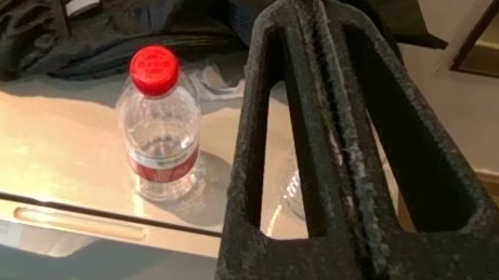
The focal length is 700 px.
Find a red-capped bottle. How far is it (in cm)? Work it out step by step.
Location: (158, 105)
Opposite edges: (123, 132), (200, 115)
Apparent span = sqrt((200 - 123)^2 + (132 - 115)^2) = 79 px
True span ≈ 5.7 cm
Depth = focal length * true span / apparent span = 700 * 5.7 / 79 = 50.5 cm
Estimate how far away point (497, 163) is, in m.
1.361
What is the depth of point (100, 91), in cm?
66.7
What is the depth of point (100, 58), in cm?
59.9
